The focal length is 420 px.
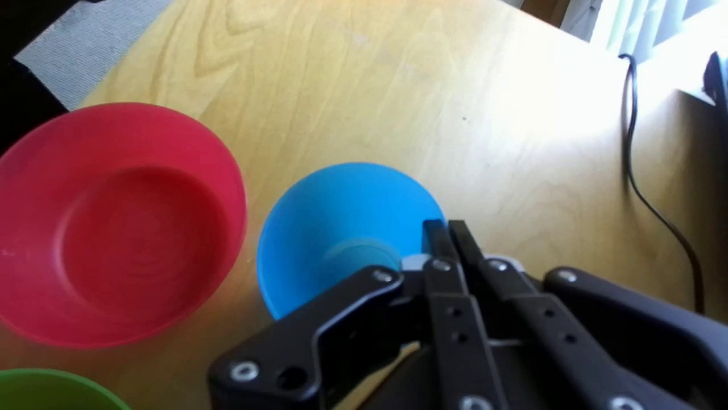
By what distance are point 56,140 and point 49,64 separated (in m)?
1.217

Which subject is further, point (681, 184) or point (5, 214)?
point (681, 184)

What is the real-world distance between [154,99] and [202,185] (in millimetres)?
68

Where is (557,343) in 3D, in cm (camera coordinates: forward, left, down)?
(8.7, -4.0, 2.8)

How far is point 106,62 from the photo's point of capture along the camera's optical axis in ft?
3.822

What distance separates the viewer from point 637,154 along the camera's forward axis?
30.8 centimetres

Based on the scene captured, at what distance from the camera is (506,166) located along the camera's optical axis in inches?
11.32

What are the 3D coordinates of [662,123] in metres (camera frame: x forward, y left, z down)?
(0.322, -0.228, -0.064)

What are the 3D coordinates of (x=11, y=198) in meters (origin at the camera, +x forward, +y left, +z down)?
(0.204, 0.174, -0.004)

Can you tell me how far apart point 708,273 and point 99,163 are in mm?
391

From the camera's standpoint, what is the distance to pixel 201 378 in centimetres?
21.8

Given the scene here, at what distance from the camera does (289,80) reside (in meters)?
0.284

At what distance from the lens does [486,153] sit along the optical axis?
28.9cm

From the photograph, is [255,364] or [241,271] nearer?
[255,364]

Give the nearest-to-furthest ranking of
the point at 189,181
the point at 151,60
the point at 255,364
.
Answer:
the point at 255,364 < the point at 189,181 < the point at 151,60

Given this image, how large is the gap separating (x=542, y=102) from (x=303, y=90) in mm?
175

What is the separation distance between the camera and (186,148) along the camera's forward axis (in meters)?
0.235

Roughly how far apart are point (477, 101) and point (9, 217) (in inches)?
11.18

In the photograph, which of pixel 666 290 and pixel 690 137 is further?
pixel 690 137

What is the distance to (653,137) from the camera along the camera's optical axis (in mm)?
315

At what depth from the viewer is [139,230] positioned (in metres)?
0.236

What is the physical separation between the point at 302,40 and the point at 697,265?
1.012 ft

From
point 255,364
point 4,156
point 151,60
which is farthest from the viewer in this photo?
point 151,60
